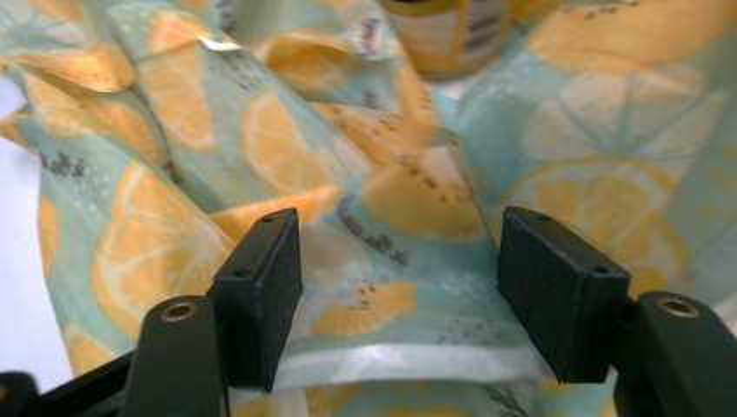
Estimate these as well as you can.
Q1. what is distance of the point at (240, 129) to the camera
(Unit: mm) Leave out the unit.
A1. 110

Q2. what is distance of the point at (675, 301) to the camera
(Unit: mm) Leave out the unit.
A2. 62

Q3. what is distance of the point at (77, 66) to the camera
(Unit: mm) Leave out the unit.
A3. 118

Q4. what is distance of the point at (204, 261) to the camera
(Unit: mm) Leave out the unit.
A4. 91

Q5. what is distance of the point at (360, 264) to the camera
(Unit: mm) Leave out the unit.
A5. 91

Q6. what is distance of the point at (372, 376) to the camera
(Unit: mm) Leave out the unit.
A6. 74

